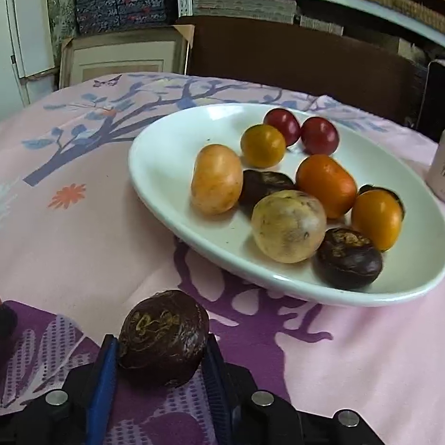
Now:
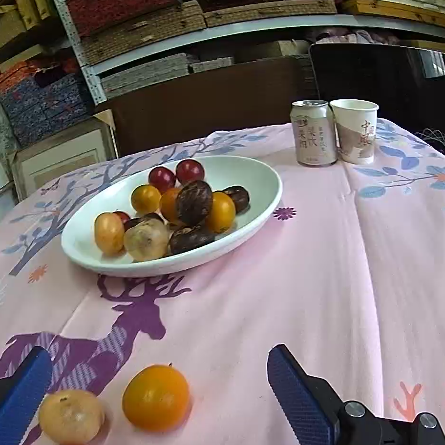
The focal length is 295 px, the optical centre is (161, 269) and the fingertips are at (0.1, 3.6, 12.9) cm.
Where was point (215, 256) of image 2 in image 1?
[383, 303]
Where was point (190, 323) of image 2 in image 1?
[328, 400]
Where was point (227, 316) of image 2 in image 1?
[375, 405]
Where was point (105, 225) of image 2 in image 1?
[219, 166]
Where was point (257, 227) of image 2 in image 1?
[432, 281]
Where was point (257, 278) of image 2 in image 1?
[407, 351]
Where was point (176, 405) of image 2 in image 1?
out of view
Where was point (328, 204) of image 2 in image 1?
out of view
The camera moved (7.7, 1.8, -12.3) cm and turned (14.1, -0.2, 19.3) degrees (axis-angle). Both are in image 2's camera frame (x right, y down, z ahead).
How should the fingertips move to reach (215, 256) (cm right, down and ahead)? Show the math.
In image 1: (383, 303)
Lens distortion: too large to triangulate
Depth by eye ≈ 24.1 cm
Right of the camera = (x − centre x) × depth ÷ focal length = (215 − 161) × 24.1 ÷ 295 = 4.4 cm
Down from the camera = (y − centre y) × depth ÷ focal length = (256 − 269) × 24.1 ÷ 295 = -1.1 cm
Offset = (right, down, depth) − fingertips = (4.4, -1.1, 24.1) − (0.1, 3.6, 12.9) = (4.3, -4.7, 11.2) cm
Between the fingers? no
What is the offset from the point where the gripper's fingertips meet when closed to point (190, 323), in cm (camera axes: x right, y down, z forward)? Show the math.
In image 1: (328, 400)
Lens distortion: too large to triangulate
Depth by eye ≈ 21.9 cm
Right of the camera = (x − centre x) × depth ÷ focal length = (190 − 161) × 21.9 ÷ 295 = 2.2 cm
Down from the camera = (y − centre y) × depth ÷ focal length = (323 − 269) × 21.9 ÷ 295 = 4.0 cm
Offset = (right, down, depth) − fingertips = (2.2, 4.0, 21.9) − (0.1, 3.6, 12.9) = (2.1, 0.4, 9.0) cm
Between the fingers? no
